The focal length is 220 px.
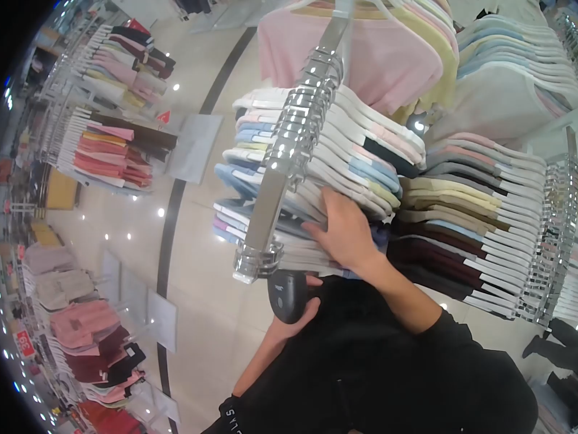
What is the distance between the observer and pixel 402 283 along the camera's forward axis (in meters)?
0.326

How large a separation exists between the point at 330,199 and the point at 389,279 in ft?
0.541

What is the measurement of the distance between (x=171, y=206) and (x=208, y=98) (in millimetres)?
999

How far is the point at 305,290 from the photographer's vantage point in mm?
316

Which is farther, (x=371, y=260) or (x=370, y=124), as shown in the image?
(x=370, y=124)

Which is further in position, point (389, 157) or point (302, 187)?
point (389, 157)

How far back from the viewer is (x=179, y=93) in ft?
5.752

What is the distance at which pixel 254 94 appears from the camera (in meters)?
0.453

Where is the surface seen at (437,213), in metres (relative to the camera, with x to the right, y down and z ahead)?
(0.306, -0.011, 0.388)

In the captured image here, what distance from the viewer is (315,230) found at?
14.90 inches

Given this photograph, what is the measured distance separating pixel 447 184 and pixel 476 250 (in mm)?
153

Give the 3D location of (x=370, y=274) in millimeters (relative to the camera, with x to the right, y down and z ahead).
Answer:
(131, 94, 336)

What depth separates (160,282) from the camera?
1813mm

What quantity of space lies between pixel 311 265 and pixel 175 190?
181.8cm

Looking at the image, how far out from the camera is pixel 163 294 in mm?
1781

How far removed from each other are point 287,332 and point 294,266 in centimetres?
12.2

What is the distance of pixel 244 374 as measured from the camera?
14.85 inches

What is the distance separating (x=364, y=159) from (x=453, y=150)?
219mm

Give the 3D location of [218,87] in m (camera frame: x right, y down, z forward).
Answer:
(-0.647, -1.132, 1.660)

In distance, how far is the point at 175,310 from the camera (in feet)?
5.593
